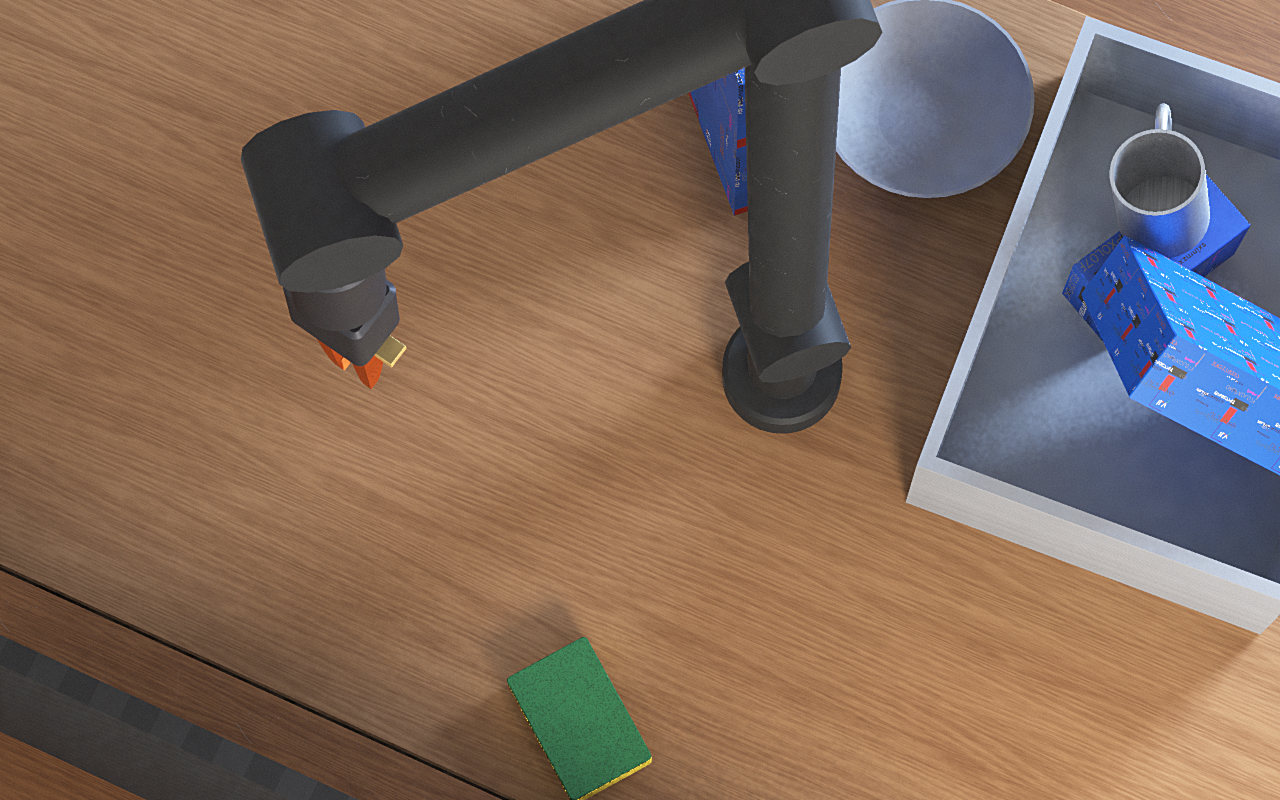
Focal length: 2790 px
Input: Can you tell how far the sponge at pixel 579,720 is from the camera?
Output: Its depth is about 2.19 meters.
Input: Is the bowl at pixel 934,100 at a shallower depth than point 455,791? Answer yes or no.
Output: yes
Input: Is point 504,126 nearer the camera than the mug at pixel 1161,189, or is it the reverse?
Output: The nearer one is point 504,126.
Input: What's the straight distance from the mug at pixel 1161,189 over to the bowl at pixel 934,100?
Output: The distance is about 0.22 meters.
Input: How far is point 1179,192 located from the sponge at pixel 579,720?
Output: The distance is about 0.64 meters.
Input: camera to point 688,270 distance pls
Output: Estimated at 2.32 meters.
